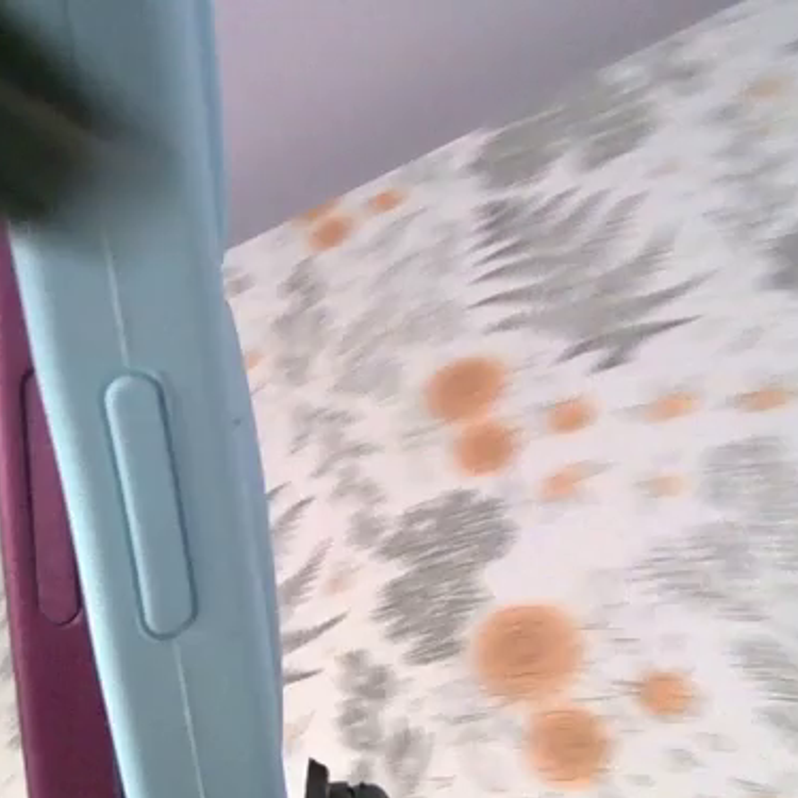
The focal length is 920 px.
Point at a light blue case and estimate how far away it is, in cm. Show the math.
Position in the image: (130, 328)
Edge pixels: (72, 519), (262, 498)
Size in the image = √((262 − 72)² + (519 − 498)²) = 191 px
Actual size ≈ 1.2 cm
Depth = focal length × actual size / size in the image = 920 × 1.2 / 191 = 5.8 cm
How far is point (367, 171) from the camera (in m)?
0.63
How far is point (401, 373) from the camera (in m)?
0.47
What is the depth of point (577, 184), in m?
0.49
